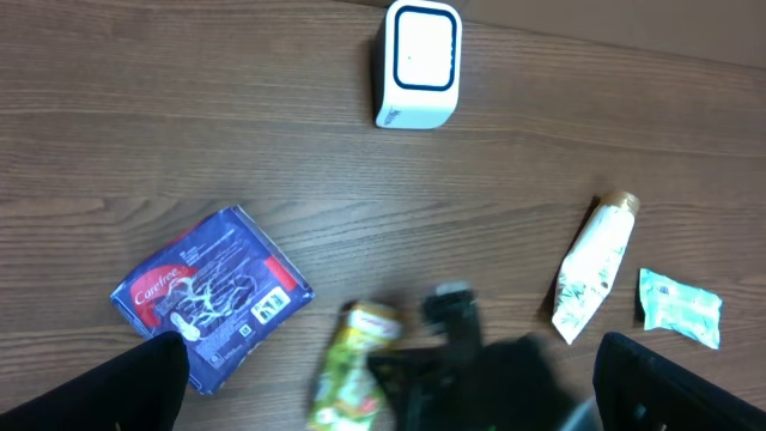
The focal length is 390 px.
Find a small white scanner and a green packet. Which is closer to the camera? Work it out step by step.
Small white scanner: at (415, 55), depth ≈ 42.0 cm
Green packet: at (682, 307), depth ≈ 54.8 cm
Compare the depths: 42.0 < 54.8
Closer to the camera: small white scanner
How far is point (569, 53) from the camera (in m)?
0.59
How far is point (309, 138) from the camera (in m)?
0.45
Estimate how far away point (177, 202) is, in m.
0.40
